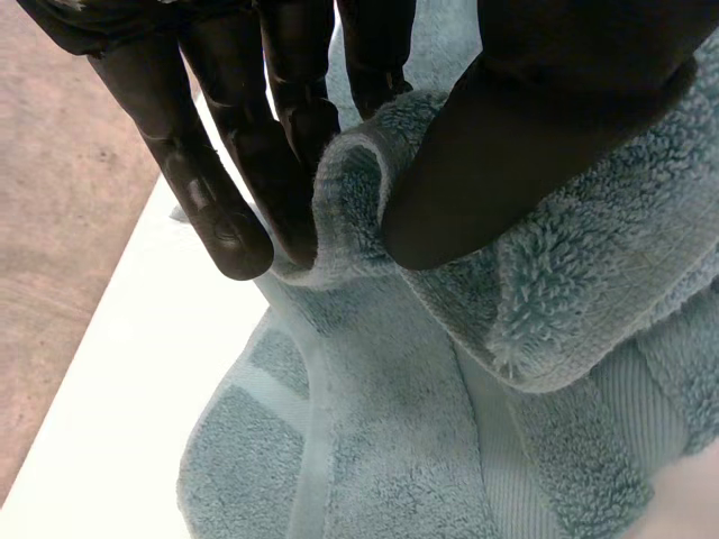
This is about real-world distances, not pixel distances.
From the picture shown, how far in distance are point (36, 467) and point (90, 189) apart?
0.345m

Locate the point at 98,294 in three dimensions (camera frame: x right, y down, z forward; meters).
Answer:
(-0.347, 0.029, 0.579)

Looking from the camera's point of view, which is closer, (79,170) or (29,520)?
(29,520)

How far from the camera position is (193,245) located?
0.486 meters

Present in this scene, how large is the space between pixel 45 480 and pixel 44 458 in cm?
3.5

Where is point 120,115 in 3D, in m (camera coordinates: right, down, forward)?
(-0.347, -0.229, 0.633)

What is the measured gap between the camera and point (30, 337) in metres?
0.520

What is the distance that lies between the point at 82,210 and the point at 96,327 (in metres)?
0.159

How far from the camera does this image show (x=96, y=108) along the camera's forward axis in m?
0.610

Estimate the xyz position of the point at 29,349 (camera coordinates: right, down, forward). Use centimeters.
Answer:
(-39.2, 9.1, 51.8)

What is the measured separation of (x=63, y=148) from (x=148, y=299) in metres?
0.260

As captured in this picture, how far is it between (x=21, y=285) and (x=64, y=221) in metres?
0.094

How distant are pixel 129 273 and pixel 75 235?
9.2cm

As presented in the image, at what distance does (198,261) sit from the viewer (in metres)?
0.464

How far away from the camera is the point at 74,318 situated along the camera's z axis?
0.555 m

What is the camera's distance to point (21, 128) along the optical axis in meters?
0.542

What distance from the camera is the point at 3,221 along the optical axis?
51.6 cm

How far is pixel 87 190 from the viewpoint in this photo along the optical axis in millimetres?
587

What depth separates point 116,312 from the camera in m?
0.529

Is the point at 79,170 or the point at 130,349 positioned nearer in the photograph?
the point at 130,349
